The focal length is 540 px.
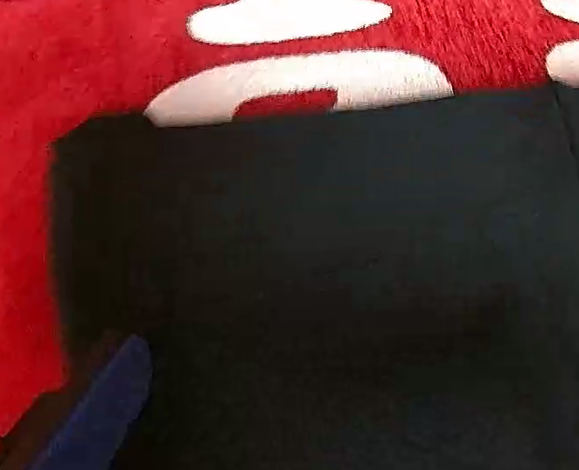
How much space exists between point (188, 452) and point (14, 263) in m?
0.126

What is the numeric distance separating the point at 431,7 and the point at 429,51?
35 millimetres

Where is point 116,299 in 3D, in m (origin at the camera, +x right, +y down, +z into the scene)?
(-0.049, 0.019, 0.146)

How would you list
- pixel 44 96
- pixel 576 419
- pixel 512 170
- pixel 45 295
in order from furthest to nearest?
pixel 44 96 → pixel 45 295 → pixel 512 170 → pixel 576 419

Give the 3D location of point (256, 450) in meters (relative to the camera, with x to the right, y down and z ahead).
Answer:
(-0.009, 0.054, 0.127)

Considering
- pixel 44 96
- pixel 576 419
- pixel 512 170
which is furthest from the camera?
pixel 44 96

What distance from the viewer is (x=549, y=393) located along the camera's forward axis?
128 millimetres

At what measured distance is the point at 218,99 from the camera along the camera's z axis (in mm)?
234

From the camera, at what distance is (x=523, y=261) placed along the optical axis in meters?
0.141

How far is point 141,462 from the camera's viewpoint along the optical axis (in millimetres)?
128

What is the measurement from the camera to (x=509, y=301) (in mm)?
138

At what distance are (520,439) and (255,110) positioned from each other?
170mm

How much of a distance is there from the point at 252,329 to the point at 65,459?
6.7 centimetres

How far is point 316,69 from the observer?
241 millimetres

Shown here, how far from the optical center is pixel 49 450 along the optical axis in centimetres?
7.8

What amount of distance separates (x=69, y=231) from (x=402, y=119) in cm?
10.9

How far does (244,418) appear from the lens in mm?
131

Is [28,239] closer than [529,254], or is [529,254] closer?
[529,254]

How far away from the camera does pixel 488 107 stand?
0.160m

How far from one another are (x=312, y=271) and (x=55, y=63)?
179 millimetres

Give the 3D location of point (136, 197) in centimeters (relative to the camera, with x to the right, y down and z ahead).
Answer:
(-4.6, -1.0, 15.8)

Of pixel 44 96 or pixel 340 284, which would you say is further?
pixel 44 96

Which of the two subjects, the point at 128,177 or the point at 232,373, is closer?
the point at 232,373
